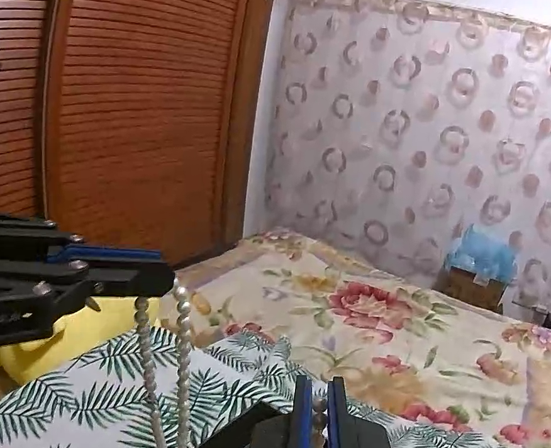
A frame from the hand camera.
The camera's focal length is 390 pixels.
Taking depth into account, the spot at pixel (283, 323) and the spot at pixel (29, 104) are 922 millimeters apart.
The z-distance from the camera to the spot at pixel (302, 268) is 1412 millimeters.
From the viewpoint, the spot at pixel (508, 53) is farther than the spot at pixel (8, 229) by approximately 1440 millimeters.
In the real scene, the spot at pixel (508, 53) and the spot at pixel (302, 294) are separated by 1614 millimeters, point to point.
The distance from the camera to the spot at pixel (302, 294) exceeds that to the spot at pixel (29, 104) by 480 millimeters.
